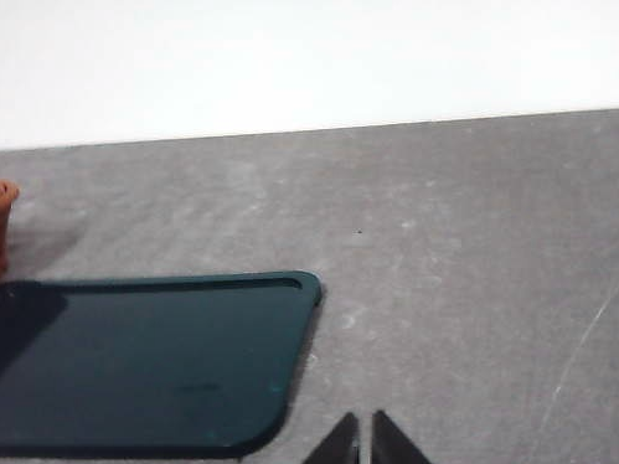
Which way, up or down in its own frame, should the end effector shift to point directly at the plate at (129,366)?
down

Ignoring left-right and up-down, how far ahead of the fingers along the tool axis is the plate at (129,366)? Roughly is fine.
around 20 centimeters

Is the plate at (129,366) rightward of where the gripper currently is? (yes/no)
no

